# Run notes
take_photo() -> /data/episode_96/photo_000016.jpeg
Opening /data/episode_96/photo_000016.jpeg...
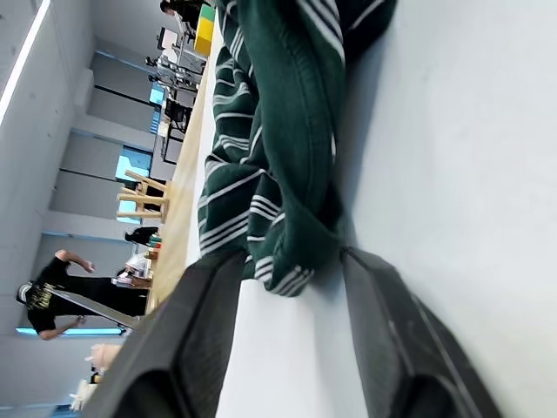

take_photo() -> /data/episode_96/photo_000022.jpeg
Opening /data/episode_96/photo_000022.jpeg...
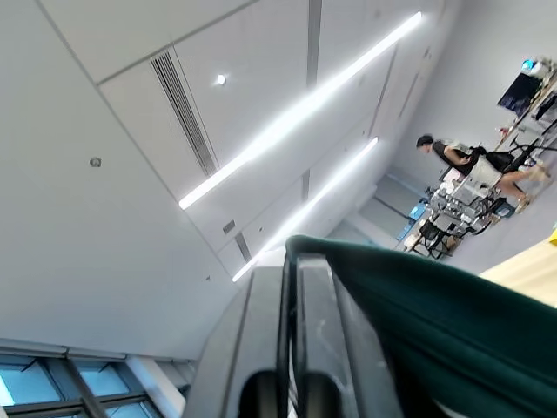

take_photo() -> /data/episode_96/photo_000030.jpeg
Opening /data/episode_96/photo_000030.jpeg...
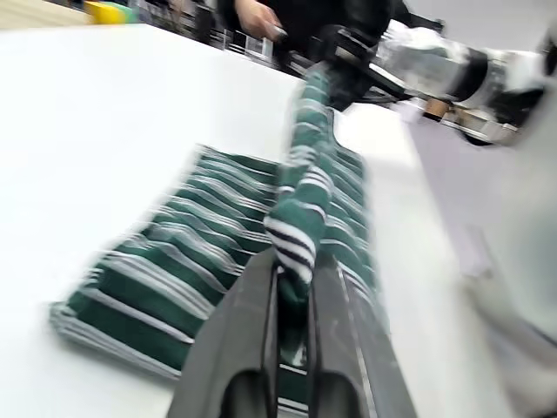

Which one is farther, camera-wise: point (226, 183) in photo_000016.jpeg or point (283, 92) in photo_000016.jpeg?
point (226, 183) in photo_000016.jpeg
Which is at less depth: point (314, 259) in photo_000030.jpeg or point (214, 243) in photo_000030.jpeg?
point (314, 259) in photo_000030.jpeg
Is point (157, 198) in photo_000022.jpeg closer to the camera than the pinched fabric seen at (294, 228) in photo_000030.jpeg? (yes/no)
no
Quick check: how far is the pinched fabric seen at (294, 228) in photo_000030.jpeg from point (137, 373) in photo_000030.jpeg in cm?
11.4cm
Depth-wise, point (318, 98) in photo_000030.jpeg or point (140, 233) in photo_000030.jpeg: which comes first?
point (318, 98) in photo_000030.jpeg
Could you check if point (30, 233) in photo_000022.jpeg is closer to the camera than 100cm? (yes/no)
no
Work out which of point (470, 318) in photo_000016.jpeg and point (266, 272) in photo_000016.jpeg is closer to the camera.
point (470, 318) in photo_000016.jpeg
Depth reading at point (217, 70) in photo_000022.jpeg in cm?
182.0cm
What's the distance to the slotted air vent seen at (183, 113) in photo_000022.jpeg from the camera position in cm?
183.0cm
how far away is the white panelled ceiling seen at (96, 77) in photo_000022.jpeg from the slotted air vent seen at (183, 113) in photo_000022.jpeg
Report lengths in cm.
52.6cm
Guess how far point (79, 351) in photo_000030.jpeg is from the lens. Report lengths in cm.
12.5cm
